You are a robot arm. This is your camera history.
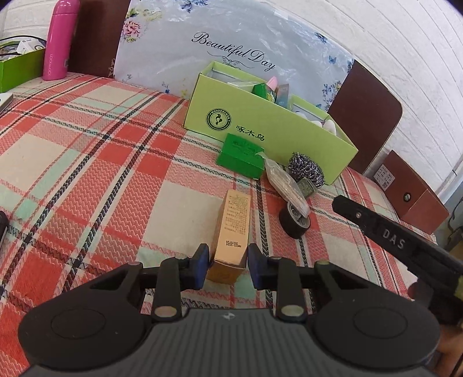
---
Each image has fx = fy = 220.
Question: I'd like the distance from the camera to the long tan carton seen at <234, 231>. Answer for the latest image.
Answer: about 15.0 cm

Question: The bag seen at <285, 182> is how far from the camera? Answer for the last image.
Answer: about 25.9 cm

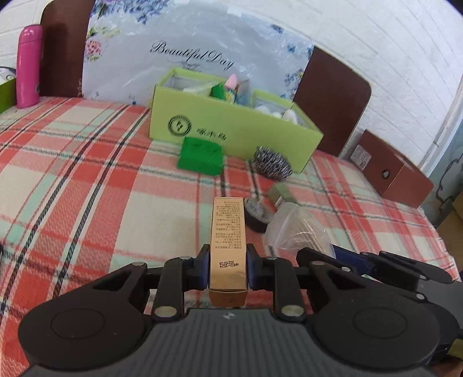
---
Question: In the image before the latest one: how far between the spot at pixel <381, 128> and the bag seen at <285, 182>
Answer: about 40.5 cm

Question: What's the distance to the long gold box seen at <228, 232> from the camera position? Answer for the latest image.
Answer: about 14.0 cm

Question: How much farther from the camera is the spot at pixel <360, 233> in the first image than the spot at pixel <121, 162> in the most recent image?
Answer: 4.8 cm

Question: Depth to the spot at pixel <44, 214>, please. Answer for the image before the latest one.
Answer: about 13.2 cm

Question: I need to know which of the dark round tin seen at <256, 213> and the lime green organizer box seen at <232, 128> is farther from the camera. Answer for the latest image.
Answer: the lime green organizer box

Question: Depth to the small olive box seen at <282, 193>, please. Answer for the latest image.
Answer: about 28.2 cm

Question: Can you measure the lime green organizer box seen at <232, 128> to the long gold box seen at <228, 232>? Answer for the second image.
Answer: about 21.4 cm

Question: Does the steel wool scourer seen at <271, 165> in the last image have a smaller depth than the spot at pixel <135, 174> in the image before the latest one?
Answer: no

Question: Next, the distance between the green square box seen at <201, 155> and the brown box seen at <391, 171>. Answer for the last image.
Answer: about 46.1 cm

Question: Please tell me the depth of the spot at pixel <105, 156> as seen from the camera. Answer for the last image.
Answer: about 25.5 cm

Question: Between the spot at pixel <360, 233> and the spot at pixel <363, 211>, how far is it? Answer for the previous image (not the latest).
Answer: about 22.0 cm

